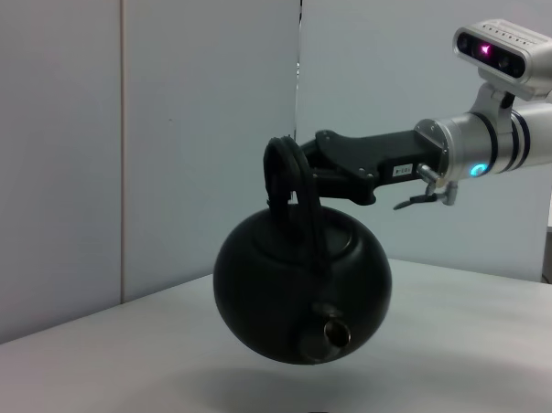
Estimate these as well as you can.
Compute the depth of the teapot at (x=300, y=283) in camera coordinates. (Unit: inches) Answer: Estimated at 13.5 inches.
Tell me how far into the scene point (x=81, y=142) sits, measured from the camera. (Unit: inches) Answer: Roughly 22.1 inches.
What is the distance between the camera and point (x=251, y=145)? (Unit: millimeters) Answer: 836 millimeters from the camera.
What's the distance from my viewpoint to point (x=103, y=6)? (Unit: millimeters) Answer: Somewhere near 568 millimeters.
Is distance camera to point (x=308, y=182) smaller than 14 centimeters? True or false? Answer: False.
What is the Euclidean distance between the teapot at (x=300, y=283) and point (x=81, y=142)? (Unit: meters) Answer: Roughly 0.323 meters.
